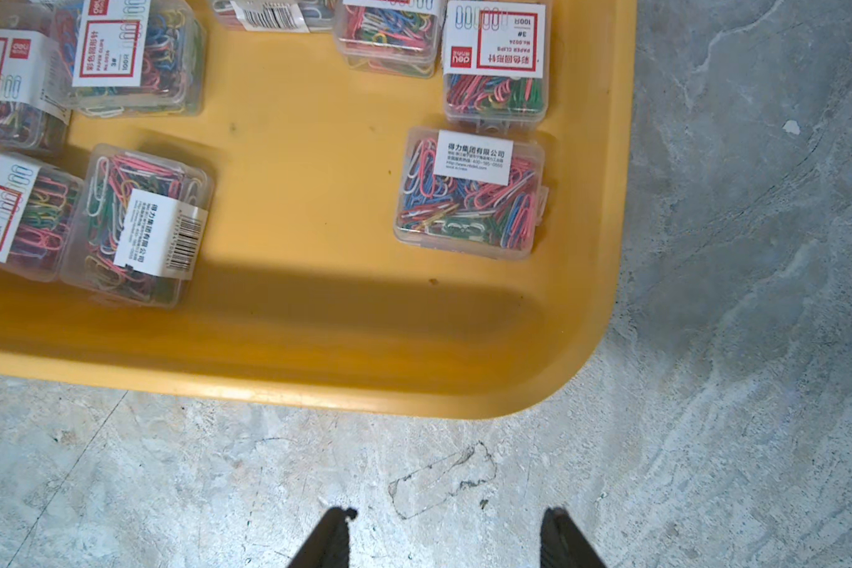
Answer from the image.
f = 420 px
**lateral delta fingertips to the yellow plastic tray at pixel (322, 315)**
left 63 millimeters

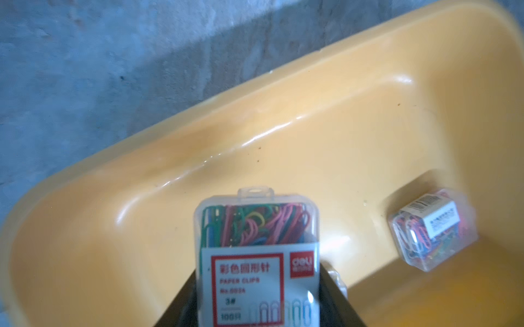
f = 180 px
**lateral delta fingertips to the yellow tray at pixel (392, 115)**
right 135 millimeters

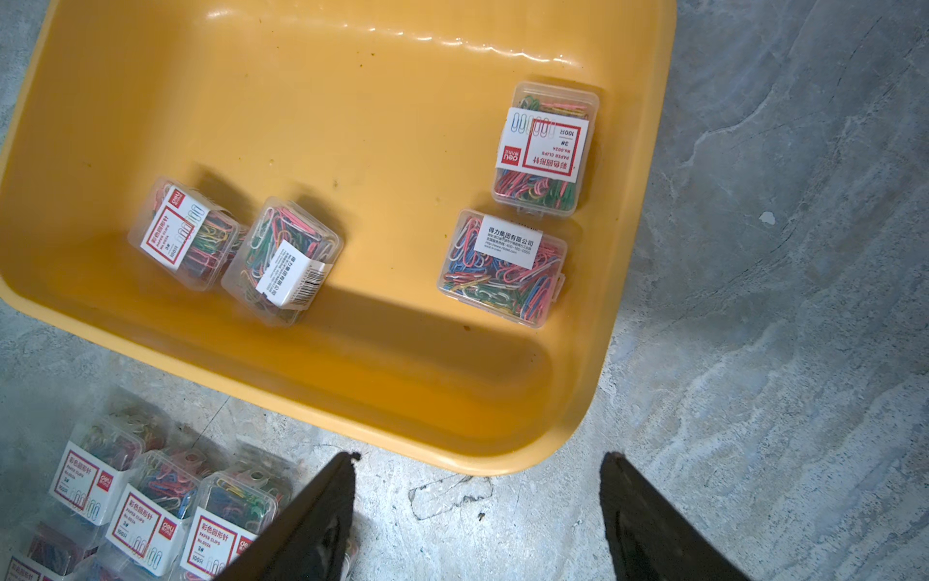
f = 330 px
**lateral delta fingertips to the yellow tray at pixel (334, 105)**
left 104 millimeters

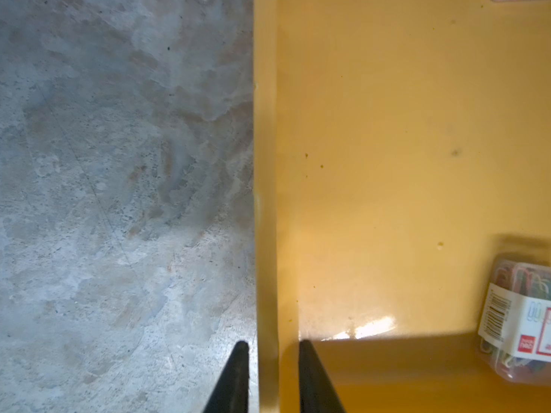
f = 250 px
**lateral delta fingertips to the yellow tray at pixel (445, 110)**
right 109 millimeters

